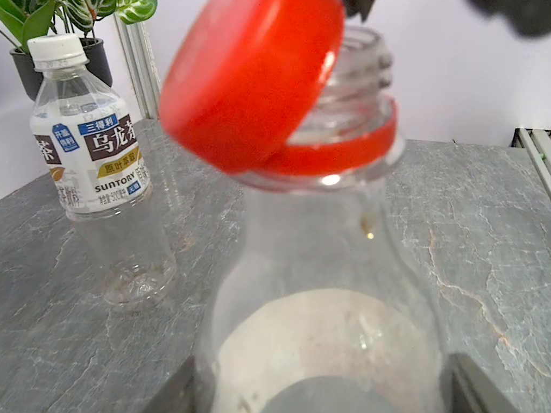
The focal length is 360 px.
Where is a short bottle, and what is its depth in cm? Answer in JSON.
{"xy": [91, 145], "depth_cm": 24.8}
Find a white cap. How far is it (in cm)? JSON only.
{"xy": [55, 51], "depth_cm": 23.4}
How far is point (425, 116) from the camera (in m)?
0.653
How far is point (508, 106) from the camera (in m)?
0.617
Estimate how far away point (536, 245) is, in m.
0.373
